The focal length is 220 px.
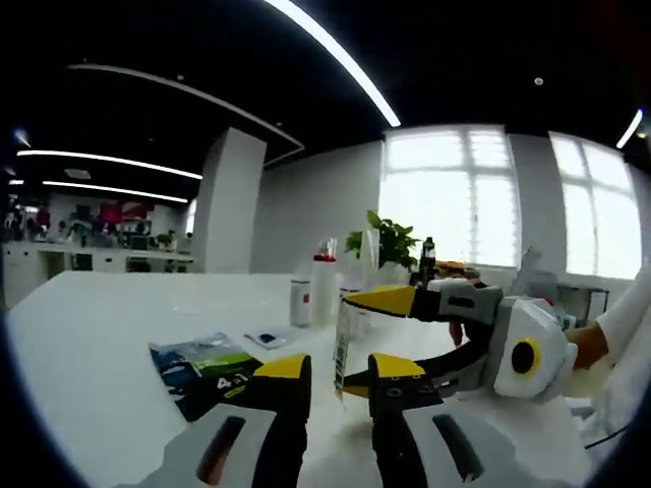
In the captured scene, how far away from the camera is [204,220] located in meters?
2.29

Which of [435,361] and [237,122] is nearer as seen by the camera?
[435,361]

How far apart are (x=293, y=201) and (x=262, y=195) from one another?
31.89 inches

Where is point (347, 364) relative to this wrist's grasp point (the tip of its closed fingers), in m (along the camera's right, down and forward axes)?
(0.018, 0.082, 0.114)

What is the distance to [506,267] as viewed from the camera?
5.540 feet

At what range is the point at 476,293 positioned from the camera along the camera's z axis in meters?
0.14

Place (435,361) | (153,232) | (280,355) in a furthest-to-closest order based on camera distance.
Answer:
1. (153,232)
2. (280,355)
3. (435,361)

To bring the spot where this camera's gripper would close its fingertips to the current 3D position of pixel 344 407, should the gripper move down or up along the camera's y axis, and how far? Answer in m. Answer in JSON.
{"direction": "down", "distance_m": 0.081}

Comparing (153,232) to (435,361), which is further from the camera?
(153,232)

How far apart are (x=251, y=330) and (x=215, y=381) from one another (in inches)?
6.26

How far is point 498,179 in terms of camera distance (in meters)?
1.75

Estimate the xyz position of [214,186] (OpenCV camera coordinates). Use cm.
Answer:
(-149.7, -85.7, 226.0)

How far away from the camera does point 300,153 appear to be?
3254 millimetres

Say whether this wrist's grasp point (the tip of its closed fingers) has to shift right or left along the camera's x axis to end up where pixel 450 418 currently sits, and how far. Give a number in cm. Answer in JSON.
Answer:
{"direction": "right", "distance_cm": 3.9}

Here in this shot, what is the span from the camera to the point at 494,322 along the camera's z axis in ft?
0.43

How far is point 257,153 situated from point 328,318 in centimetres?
304.7

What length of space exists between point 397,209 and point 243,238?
197.2 centimetres

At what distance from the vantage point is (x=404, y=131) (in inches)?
92.78

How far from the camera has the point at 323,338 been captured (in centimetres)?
32.2

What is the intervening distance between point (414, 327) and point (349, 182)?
8.416 ft

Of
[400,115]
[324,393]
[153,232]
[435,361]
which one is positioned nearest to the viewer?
[435,361]

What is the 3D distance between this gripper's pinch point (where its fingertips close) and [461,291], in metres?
0.10

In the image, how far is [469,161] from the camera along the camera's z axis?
6.342 feet

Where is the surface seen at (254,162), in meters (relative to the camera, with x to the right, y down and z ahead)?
(-1.146, -1.337, 2.711)

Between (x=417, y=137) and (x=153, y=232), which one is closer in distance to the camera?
(x=417, y=137)

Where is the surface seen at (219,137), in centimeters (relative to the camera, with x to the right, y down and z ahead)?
(-168.2, -171.4, 244.4)

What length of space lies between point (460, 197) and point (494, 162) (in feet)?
2.17
